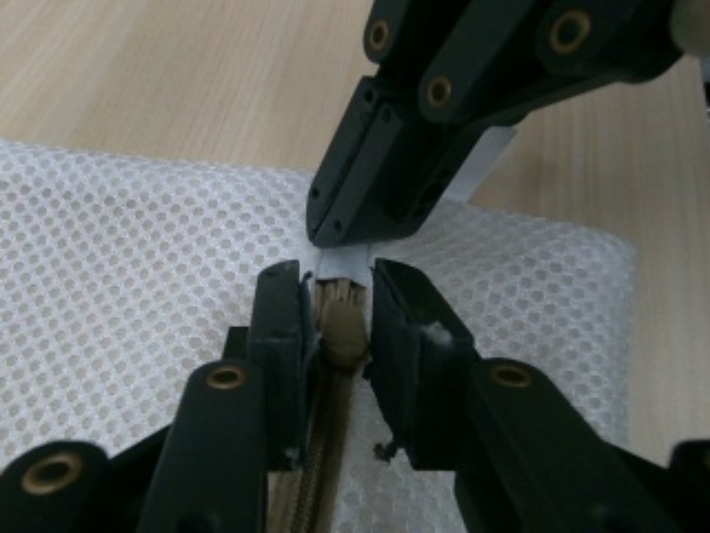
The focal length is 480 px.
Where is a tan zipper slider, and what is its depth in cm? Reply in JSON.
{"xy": [340, 334], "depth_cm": 9.6}
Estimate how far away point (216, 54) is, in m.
0.165
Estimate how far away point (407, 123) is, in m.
0.087
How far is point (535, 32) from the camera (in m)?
0.069
